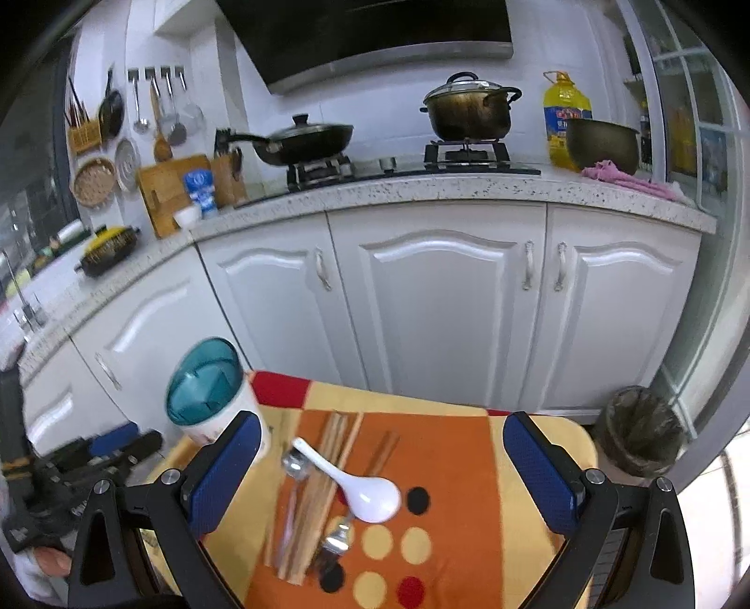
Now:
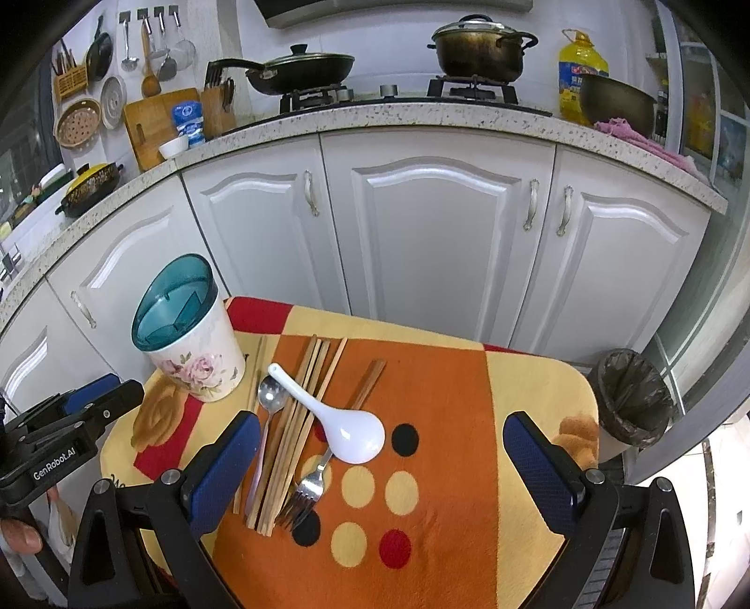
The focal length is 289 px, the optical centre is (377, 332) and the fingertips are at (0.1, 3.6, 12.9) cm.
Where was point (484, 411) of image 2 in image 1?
[489, 470]
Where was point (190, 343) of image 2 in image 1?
[221, 419]
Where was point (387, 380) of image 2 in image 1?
[401, 449]
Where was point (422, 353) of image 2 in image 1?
[431, 423]
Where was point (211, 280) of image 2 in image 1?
[237, 363]
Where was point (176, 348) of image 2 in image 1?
[211, 424]
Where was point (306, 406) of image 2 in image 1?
[329, 474]
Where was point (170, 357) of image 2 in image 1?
[204, 431]
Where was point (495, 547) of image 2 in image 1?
[501, 587]
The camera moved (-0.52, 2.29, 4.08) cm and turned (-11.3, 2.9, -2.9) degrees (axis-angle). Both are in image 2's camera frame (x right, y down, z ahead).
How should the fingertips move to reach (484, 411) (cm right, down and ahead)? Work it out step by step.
Match in image 1: (489, 470)
Lens distortion: too large to triangulate
Estimated depth ≈ 27.6 cm
Right of the camera ≈ 11.0 cm
Down from the camera ≈ 8.1 cm
From the fingertips = (right, down, depth) − fingertips = (11.0, 8.1, 27.6) − (0.1, 3.6, 12.9) = (10.9, 4.5, 14.7) cm
If I closed now, would that point be between the fingertips? no
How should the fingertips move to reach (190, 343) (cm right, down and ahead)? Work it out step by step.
Match in image 1: (221, 419)
Lens distortion: too large to triangulate
Estimated depth ≈ 24.1 cm
Right of the camera ≈ -18.4 cm
Down from the camera ≈ 1.0 cm
From the fingertips = (right, down, depth) − fingertips = (-18.4, 1.0, 24.1) − (0.1, 3.6, 12.9) = (-18.5, -2.6, 11.2) cm
If I closed now, would that point be between the fingertips? no
